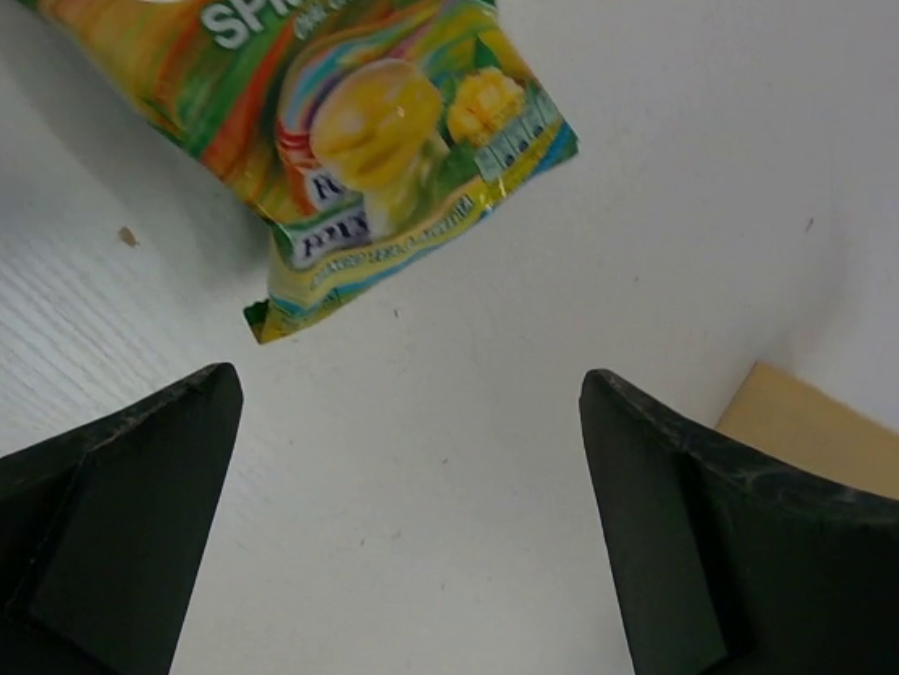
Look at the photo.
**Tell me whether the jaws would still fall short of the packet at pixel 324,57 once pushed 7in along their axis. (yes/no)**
No.

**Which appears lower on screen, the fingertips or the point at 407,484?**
In the picture, the point at 407,484 appears lower than the fingertips.

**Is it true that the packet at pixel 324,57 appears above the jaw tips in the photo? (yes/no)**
Yes.

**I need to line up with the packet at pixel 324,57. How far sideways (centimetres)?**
Close to 2cm to the left.

